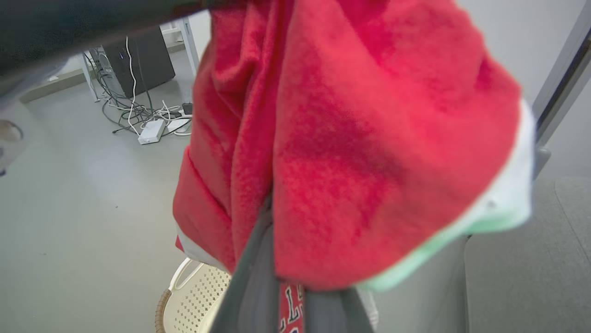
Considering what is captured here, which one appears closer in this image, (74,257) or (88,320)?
(88,320)

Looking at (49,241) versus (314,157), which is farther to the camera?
(49,241)

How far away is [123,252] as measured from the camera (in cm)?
65.2

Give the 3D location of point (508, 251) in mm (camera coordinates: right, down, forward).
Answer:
(321, 130, 320)

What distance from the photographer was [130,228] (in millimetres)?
719

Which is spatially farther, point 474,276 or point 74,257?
point 74,257

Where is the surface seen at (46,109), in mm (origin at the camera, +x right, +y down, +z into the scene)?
(-1900, -428, 1634)

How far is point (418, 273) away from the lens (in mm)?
553

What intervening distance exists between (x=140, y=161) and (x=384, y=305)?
108.6 cm

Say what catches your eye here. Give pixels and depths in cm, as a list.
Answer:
- basket (199, 296): 46.8 cm

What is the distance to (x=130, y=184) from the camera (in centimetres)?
89.1

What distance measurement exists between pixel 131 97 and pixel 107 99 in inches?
8.42

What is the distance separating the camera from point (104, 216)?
770mm

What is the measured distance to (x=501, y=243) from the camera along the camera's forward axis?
343 mm

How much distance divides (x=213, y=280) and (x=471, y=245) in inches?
21.58

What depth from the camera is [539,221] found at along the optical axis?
0.29 metres

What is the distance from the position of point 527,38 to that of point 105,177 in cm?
141.7

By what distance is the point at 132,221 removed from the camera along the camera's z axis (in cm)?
74.0
